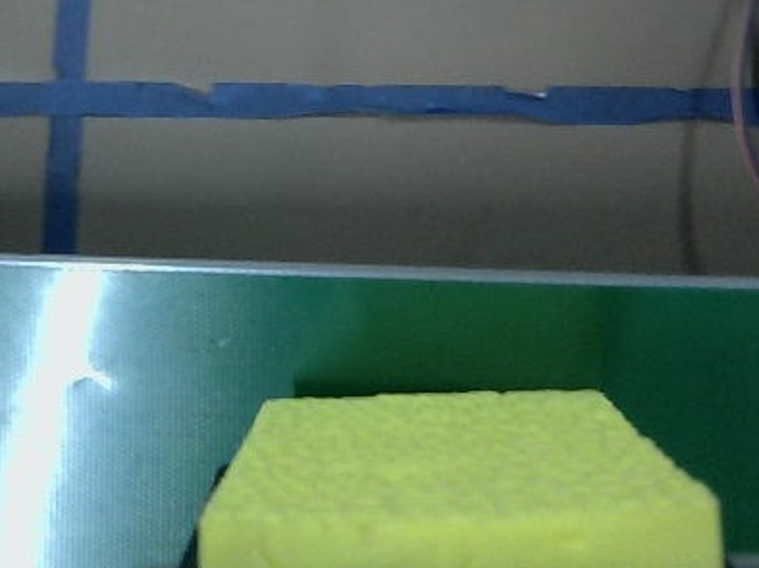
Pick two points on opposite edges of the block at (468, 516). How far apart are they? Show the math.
Physical size ~ 6.6 cm
Edge pixels: (201, 516), (721, 516)
Size in the image = 721 - 201 = 520 px
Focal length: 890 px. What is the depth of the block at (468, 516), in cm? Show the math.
Depth = focal length * physical size / size in the image = 890 * 6.6 / 520 = 11.3 cm
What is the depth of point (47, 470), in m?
0.17
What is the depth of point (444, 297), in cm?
16.3
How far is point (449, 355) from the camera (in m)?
0.16
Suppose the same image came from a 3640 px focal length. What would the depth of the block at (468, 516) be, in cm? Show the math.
Depth = focal length * physical size / size in the image = 3640 * 6.6 / 520 = 46.2 cm
